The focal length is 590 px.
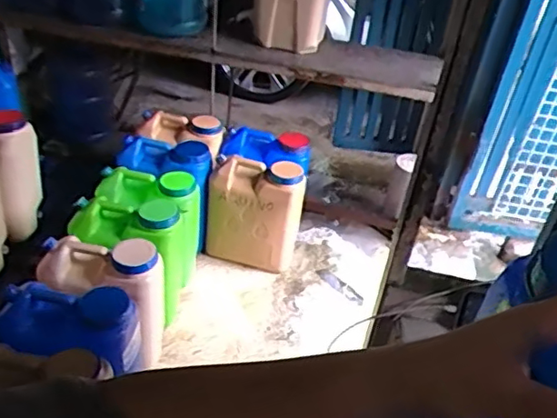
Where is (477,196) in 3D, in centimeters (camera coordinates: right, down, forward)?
(81.7, -5.0, 241.9)

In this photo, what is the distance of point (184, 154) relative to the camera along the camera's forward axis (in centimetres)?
209.5

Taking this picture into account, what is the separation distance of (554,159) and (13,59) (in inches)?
90.48

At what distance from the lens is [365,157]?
2905 mm

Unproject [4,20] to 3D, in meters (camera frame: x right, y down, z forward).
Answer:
(-1.149, -0.789, 2.465)

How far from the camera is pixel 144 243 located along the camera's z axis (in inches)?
62.07

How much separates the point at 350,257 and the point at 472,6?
1657 millimetres

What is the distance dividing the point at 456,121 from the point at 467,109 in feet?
0.232

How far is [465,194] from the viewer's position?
2.418 metres

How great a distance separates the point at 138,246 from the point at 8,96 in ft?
3.458

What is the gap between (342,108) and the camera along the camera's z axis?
2.876m

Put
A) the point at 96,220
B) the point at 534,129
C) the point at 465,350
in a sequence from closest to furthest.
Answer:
the point at 465,350 < the point at 96,220 < the point at 534,129

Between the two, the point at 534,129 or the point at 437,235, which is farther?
the point at 437,235

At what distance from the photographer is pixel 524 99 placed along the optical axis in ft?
7.154

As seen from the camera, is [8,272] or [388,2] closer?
[8,272]

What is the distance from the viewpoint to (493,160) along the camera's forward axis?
2321 millimetres

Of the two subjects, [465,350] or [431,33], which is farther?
[431,33]

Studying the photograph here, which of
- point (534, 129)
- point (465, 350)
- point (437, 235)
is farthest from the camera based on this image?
point (437, 235)

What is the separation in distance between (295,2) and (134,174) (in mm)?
885

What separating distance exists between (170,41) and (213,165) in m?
0.580

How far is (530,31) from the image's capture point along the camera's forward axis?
6.857ft

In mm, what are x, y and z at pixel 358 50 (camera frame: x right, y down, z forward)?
(315, -624, 2319)

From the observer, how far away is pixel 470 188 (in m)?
2.389
